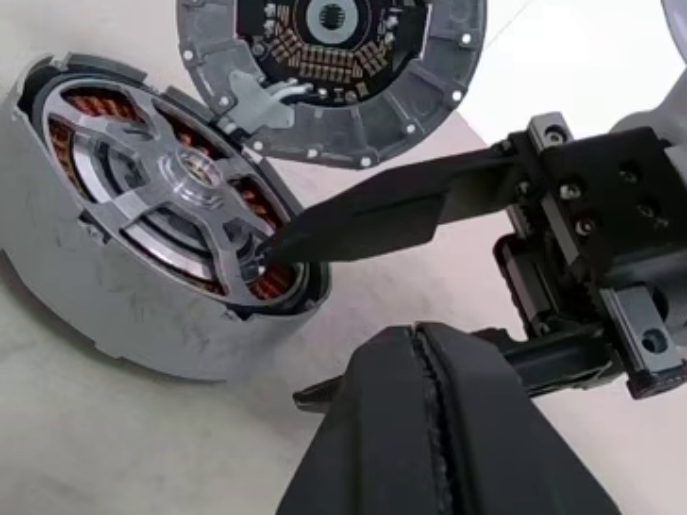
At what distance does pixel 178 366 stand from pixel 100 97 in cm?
7.2

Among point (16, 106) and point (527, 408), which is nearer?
point (527, 408)

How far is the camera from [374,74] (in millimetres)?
220

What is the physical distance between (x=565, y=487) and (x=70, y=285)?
0.120m

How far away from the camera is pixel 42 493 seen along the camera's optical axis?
0.132 meters

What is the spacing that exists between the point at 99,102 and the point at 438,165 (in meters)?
0.087

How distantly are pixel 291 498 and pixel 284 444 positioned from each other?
0.126 metres

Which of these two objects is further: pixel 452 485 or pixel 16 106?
pixel 16 106

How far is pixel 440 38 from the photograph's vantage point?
0.214m

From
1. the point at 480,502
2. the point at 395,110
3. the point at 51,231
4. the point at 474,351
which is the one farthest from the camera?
the point at 395,110

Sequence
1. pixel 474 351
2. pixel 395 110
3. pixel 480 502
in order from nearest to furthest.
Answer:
1. pixel 480 502
2. pixel 474 351
3. pixel 395 110

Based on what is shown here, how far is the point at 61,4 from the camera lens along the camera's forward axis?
0.270 m

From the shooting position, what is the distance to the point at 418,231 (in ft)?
0.650

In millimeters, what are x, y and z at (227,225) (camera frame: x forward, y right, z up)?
(192, -30, 8)

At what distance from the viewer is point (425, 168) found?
0.192 meters

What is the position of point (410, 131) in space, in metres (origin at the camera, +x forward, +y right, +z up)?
(0.220, 0.019, 0.037)

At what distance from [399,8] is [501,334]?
9.6cm

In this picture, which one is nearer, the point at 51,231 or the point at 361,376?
the point at 361,376

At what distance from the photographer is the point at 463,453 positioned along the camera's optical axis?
0.222 feet

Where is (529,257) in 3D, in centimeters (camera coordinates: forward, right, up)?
(20.2, 5.0, 0.0)

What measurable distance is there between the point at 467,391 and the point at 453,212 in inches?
4.99

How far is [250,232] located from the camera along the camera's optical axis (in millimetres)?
198

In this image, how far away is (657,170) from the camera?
18.2 centimetres
